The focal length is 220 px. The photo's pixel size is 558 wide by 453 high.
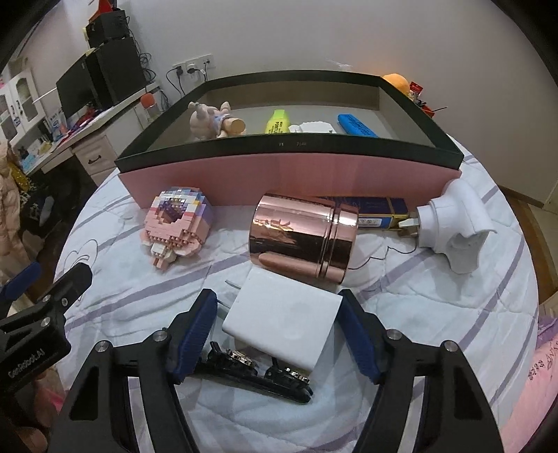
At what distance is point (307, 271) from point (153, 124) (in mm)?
218

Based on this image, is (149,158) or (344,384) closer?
(344,384)

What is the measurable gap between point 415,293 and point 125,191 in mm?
295

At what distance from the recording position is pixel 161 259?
13.4 cm

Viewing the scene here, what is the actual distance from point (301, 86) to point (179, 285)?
0.31 m

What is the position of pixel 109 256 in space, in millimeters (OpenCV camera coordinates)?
(-147, 16, 149)

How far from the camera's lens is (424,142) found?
0.495 feet

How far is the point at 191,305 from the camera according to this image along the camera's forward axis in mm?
123

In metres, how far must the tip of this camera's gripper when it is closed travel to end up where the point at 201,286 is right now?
0.05

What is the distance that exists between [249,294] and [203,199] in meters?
0.08

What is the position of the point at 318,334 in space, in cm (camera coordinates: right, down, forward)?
(2.0, 4.3, 8.9)

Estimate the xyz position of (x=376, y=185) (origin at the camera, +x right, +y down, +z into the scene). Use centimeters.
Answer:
(7.0, -3.8, 13.6)

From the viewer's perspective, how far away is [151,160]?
0.456 ft

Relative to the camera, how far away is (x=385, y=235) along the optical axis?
0.14 metres

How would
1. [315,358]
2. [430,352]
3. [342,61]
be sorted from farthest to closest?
[342,61]
[315,358]
[430,352]

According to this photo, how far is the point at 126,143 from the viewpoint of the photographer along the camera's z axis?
783 mm

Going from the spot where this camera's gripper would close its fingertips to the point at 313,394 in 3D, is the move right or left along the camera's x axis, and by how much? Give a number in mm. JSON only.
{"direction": "right", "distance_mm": 18}

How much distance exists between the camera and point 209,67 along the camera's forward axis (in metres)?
0.84

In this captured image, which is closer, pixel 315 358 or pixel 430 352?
pixel 430 352

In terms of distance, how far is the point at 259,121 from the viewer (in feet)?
0.84

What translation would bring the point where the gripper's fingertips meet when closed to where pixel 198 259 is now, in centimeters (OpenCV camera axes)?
(-5.4, -2.3, 1.3)

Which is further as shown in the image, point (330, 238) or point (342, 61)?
point (342, 61)

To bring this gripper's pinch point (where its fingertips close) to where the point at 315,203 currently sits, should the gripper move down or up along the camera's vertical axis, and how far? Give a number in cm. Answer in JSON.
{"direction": "up", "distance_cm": 5.5}

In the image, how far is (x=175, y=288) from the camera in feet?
0.43

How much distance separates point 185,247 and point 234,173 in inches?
2.41

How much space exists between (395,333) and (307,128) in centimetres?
17.0

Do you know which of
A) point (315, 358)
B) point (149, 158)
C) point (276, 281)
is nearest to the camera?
point (315, 358)
